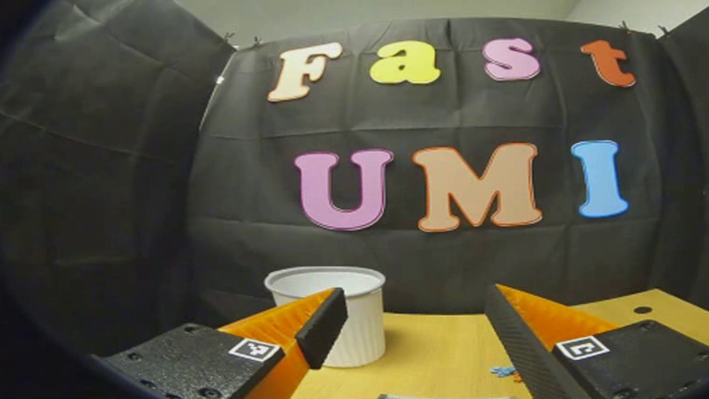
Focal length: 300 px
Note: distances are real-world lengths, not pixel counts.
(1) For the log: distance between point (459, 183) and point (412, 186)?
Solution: 11.1 centimeters
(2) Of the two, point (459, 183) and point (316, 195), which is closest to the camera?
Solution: point (459, 183)
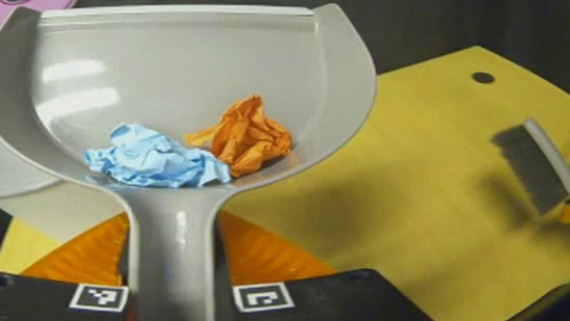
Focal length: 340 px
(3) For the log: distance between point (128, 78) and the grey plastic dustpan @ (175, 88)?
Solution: 2.8 centimeters
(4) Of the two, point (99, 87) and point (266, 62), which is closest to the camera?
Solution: point (99, 87)
